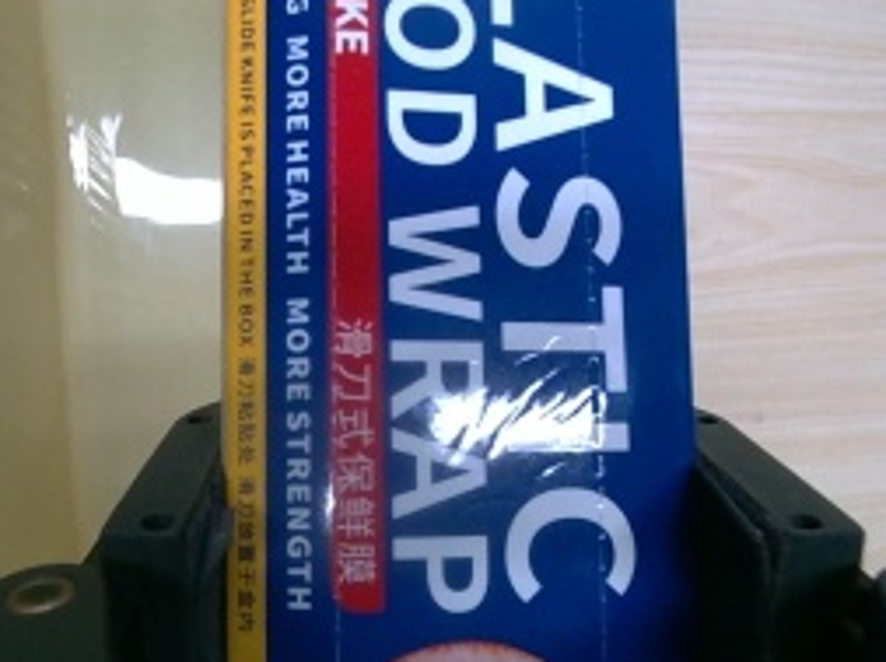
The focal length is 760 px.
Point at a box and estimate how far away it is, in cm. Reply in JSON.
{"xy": [457, 390], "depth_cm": 8.5}
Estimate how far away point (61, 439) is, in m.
0.29
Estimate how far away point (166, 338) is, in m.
0.30
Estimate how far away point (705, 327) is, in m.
0.35
